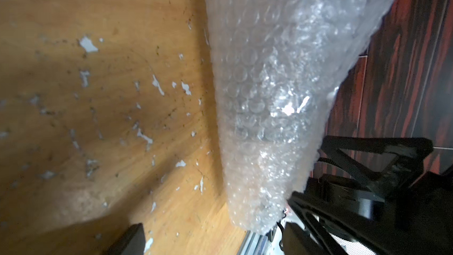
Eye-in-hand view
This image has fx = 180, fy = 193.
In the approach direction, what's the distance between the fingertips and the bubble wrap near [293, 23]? around 0.036 m
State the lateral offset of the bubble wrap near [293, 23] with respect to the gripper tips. right 0.041 m
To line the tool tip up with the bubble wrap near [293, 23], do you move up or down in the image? up
